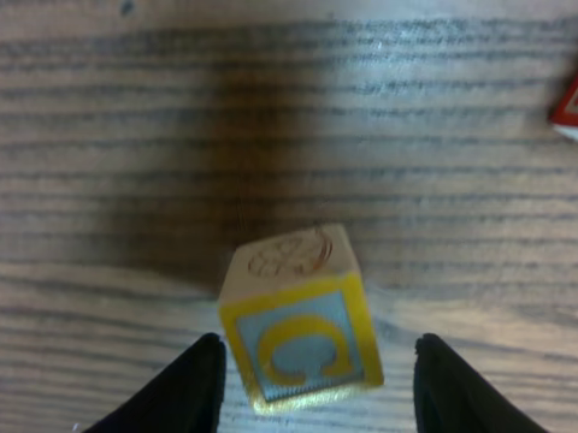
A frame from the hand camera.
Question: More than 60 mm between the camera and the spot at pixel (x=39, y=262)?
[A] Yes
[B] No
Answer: [A]

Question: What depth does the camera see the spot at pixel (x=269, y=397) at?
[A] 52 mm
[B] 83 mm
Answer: [B]

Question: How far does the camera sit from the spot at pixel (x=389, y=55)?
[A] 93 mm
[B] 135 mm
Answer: [A]

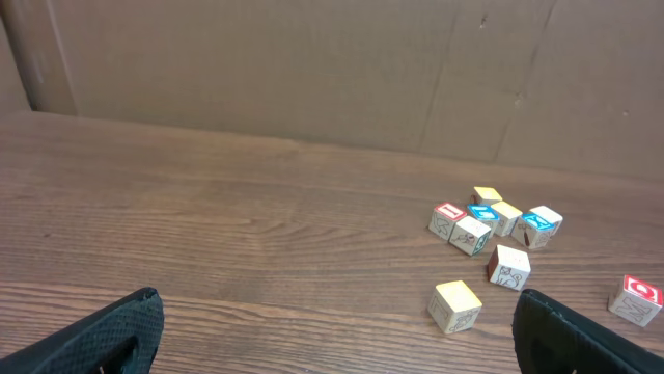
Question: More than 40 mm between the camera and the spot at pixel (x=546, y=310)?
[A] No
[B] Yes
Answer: [B]

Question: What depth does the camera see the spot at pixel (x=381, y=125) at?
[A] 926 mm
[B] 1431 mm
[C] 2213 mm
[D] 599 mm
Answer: [D]

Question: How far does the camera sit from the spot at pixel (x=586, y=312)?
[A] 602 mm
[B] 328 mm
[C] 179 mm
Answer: [B]

